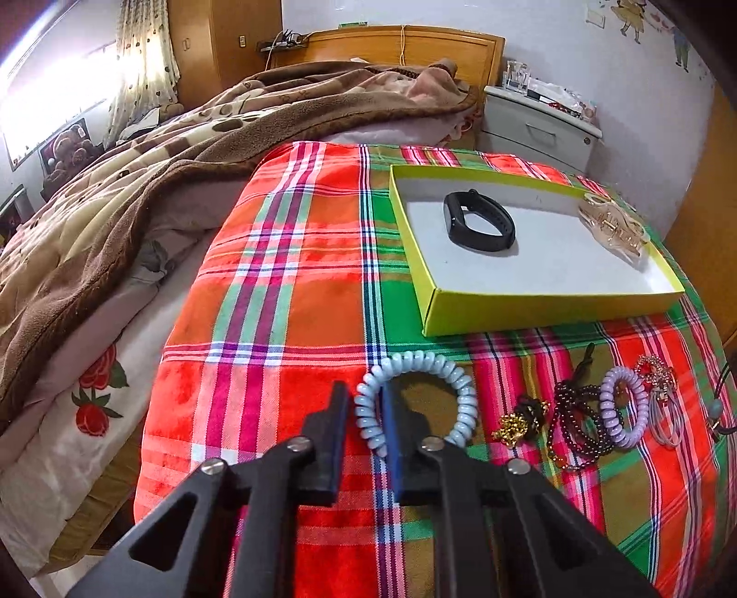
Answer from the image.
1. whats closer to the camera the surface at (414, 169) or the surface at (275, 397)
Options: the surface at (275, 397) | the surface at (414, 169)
the surface at (275, 397)
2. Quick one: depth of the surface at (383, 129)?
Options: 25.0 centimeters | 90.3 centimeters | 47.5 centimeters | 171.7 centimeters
47.5 centimeters
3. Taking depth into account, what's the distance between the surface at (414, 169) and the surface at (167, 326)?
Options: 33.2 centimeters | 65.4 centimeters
33.2 centimeters
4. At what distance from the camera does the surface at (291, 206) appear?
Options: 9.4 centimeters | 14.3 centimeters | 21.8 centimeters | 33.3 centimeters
21.8 centimeters
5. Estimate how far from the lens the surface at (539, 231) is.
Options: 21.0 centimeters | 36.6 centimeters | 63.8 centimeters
21.0 centimeters
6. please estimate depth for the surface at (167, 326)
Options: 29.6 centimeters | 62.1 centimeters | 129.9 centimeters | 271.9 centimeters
29.6 centimeters
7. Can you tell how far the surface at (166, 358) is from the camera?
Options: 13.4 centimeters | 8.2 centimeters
13.4 centimeters
